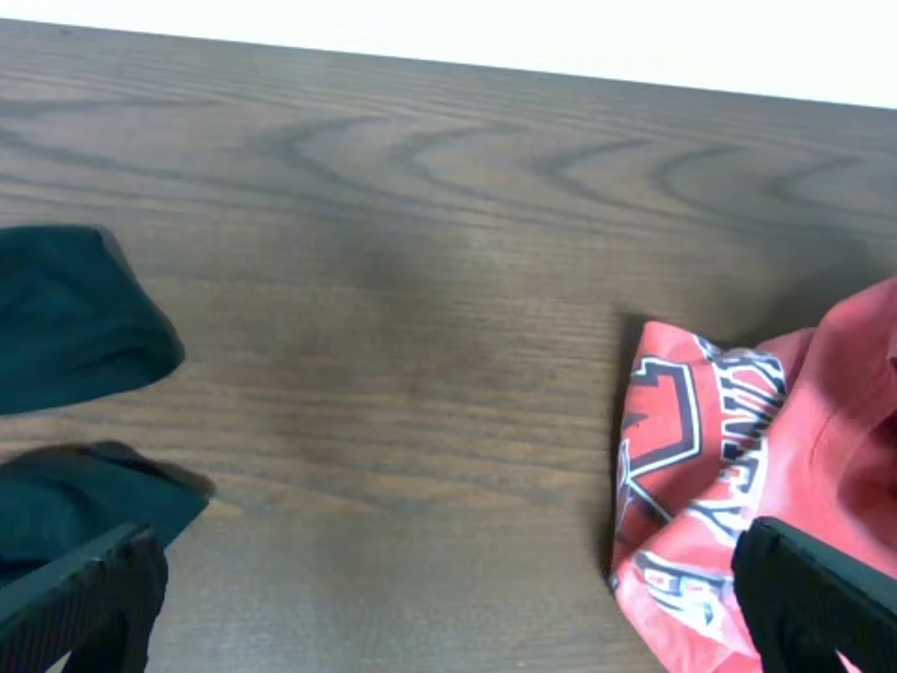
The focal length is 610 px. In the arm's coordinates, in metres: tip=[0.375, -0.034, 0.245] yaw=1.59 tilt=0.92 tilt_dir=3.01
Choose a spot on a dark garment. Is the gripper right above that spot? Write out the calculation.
Dark garment: pixel (10, 324)
Spot straight below the gripper: (358, 604)
Gap right in the picture ~ -0.197 m
Gap up in the picture ~ 0.133 m
Picture right, in the arm's axes = (cos(yaw), sin(yaw)) = (cos(1.59), sin(1.59)) = (-0.019, 1.000)
Picture up, in the arm's axes = (-sin(yaw), cos(yaw)) = (-1.000, -0.019)
Move = gap right * picture right + gap up * picture up = -0.197 * (-0.019, 1.000) + 0.133 * (-1.000, -0.019) = (-0.129, -0.200) m
Goal = tip + move = (0.375, -0.034) + (-0.129, -0.200) = (0.246, -0.234) m
Distance to move = sqrt((-0.129)**2 + (-0.200)**2) = 0.238 m
Lined up (within 0.02 m)? 0.238 >= 0.02, so no
